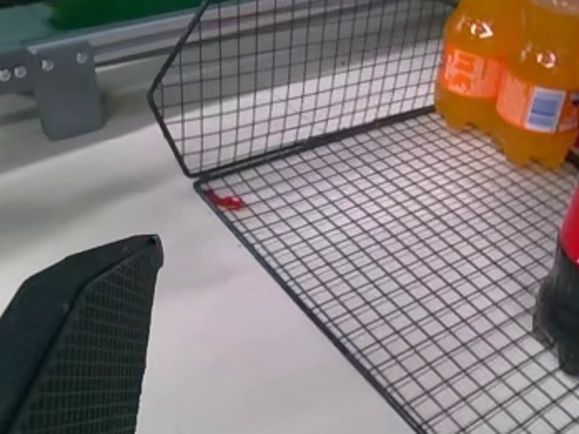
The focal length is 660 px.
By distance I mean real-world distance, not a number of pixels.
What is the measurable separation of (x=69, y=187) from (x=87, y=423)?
1.260ft

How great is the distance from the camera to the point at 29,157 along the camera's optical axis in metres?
0.462

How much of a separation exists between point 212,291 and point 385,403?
0.370ft

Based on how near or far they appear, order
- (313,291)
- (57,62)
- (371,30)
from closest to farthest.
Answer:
1. (313,291)
2. (57,62)
3. (371,30)

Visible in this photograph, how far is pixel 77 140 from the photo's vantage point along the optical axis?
0.482 m

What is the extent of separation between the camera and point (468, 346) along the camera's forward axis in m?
0.335

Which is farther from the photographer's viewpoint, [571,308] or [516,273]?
[516,273]

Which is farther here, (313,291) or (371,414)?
(313,291)

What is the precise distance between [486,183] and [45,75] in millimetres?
310

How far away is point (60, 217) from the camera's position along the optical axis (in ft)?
1.348

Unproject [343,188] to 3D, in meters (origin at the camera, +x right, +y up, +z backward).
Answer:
(0.037, 0.019, -0.443)

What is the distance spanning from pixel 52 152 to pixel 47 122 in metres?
0.021

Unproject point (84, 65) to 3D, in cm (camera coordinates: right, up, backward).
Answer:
(-14.2, 10.6, -46.5)

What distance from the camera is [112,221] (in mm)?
407

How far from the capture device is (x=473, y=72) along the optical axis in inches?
18.58

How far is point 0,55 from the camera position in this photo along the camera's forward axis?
431mm

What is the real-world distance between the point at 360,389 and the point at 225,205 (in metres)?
0.161

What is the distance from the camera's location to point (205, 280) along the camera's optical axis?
0.368 meters

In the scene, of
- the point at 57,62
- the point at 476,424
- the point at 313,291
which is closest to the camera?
the point at 476,424

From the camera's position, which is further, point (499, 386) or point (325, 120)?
point (325, 120)

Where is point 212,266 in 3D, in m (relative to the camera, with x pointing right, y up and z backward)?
(-0.043, -0.028, -0.377)

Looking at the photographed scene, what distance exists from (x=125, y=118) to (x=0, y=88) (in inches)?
3.69

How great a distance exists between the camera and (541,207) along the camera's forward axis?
0.432 meters
